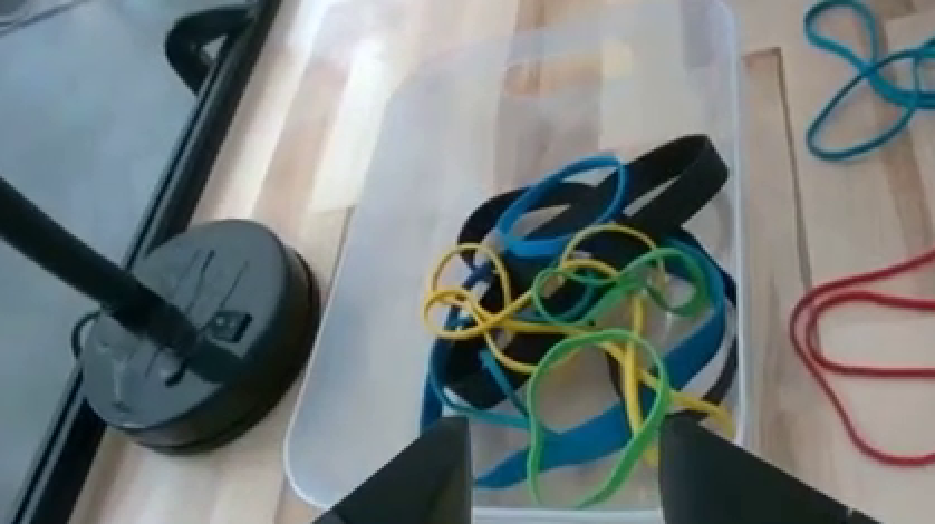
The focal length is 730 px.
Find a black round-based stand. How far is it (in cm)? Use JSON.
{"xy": [190, 395], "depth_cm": 33.3}
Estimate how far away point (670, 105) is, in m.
0.348
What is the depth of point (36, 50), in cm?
314.7
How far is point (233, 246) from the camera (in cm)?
37.7
